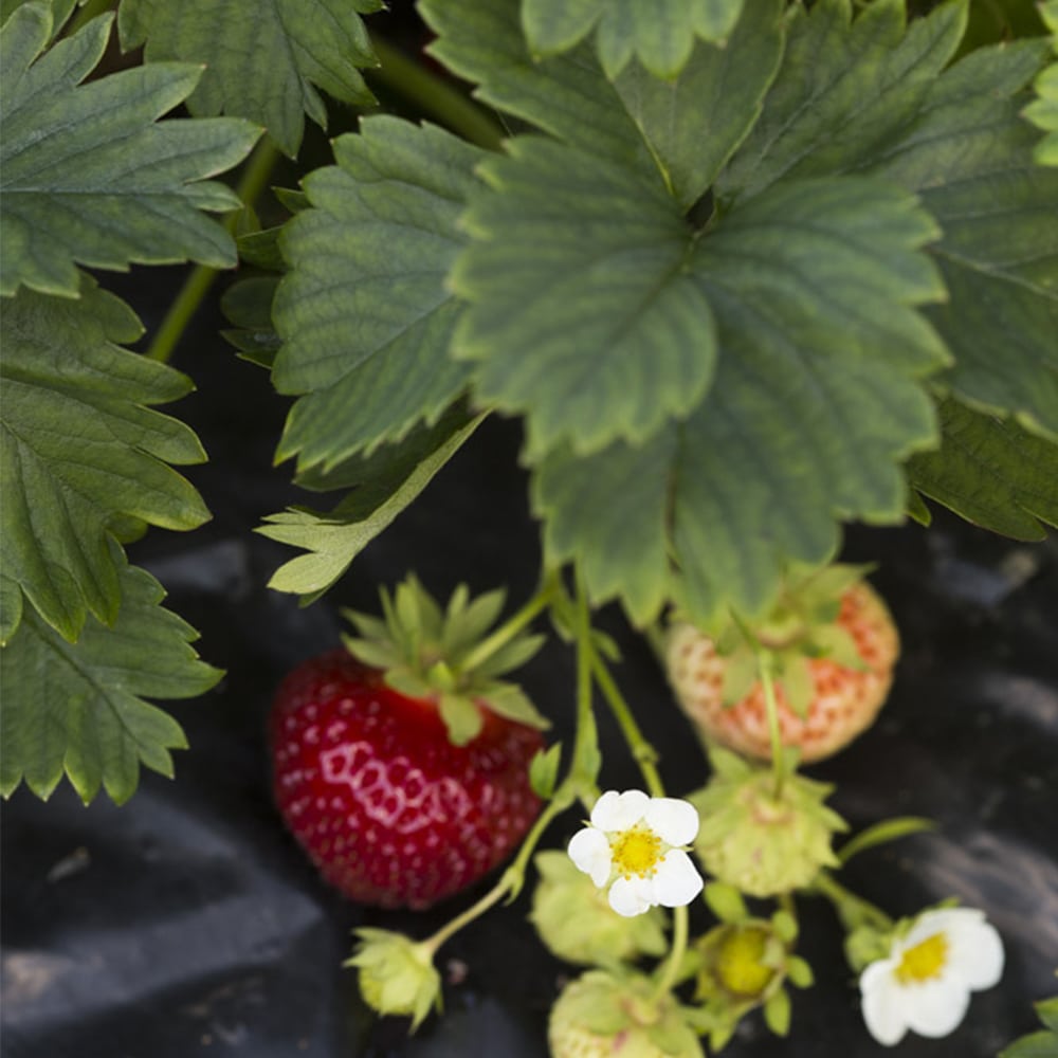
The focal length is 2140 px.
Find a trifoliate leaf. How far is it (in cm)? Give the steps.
Position in the image: (768, 409)
Endpoints: (628, 606), (911, 197)
Apparent size = sqrt((911 - 628)^2 + (606 - 197)^2) = 497 px
True size ≈ 5.4 cm
Depth = focal length * true size / apparent size = 2140 * 5.4 / 497 = 23.3 cm
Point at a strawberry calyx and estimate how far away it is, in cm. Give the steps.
Position in the image: (448, 655)
Endpoints: (344, 610), (547, 723)
Apparent size = sqrt((547 - 344)^2 + (723 - 610)^2) = 232 px
True size ≈ 3.6 cm
Depth = focal length * true size / apparent size = 2140 * 3.6 / 232 = 33.2 cm
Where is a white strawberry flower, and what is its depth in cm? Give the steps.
Position in the image: (639, 851)
Endpoints: (591, 809), (693, 898)
Apparent size = sqrt((693 - 591)^2 + (898 - 809)^2) = 135 px
True size ≈ 1.8 cm
Depth = focal length * true size / apparent size = 2140 * 1.8 / 135 = 28.5 cm
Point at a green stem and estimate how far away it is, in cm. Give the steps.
Position in the image: (584, 705)
Endpoints: (578, 576), (588, 808)
Apparent size = sqrt((588 - 578)^2 + (808 - 576)^2) = 232 px
True size ≈ 3.2 cm
Depth = focal length * true size / apparent size = 2140 * 3.2 / 232 = 29.5 cm
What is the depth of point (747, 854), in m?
0.313
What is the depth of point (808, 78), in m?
0.261
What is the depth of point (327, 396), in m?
0.264
